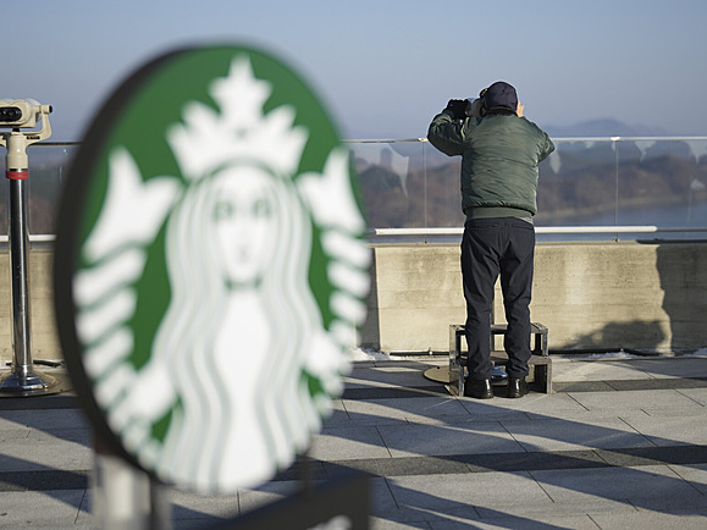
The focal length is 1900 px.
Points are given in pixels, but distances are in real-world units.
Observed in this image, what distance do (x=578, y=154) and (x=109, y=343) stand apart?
16234mm

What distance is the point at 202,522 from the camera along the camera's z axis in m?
8.30

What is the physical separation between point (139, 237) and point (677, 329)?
47.4 ft

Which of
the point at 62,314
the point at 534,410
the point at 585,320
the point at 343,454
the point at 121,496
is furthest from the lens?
the point at 585,320

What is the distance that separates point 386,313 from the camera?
1625 centimetres

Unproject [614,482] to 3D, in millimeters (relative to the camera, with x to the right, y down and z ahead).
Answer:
(1293, 1079, 9393)

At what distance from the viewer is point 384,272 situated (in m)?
16.2

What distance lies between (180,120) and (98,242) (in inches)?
10.0

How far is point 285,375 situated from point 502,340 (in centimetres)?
1375

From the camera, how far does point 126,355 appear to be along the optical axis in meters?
2.47

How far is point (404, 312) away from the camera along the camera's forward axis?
16266 millimetres

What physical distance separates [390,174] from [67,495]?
30.5 feet

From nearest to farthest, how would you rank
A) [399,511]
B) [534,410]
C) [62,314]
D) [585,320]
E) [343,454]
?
[62,314] → [399,511] → [343,454] → [534,410] → [585,320]

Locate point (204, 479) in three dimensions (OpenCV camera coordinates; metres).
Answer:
(-0.21, 0.31, 2.72)

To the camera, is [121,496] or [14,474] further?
[14,474]

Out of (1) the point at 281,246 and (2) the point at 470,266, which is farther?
(2) the point at 470,266

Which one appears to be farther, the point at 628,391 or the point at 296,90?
the point at 628,391

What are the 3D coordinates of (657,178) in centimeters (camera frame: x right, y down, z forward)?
(292, -83, 1822)

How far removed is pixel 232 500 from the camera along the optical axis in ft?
28.8

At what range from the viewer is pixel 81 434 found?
442 inches

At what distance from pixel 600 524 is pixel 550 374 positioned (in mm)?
5062

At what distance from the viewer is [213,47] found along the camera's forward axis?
2.67 m

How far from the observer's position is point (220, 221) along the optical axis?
8.75 ft
